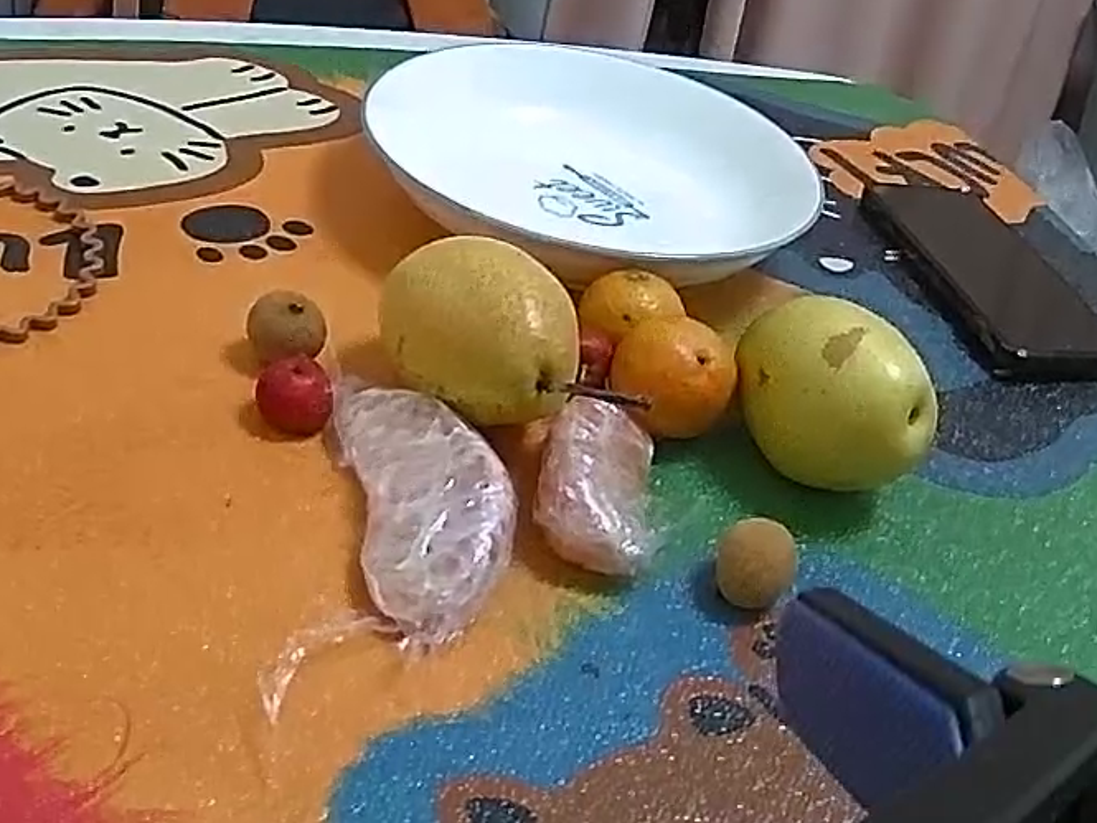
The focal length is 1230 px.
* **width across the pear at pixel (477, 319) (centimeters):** 6.4
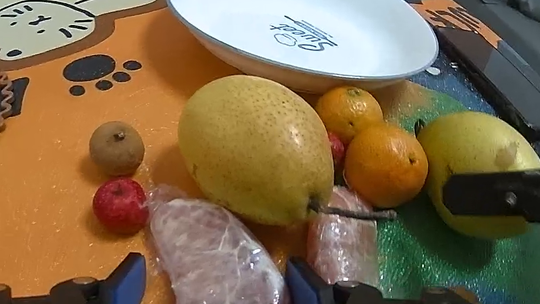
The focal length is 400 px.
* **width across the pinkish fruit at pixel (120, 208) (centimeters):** 2.4
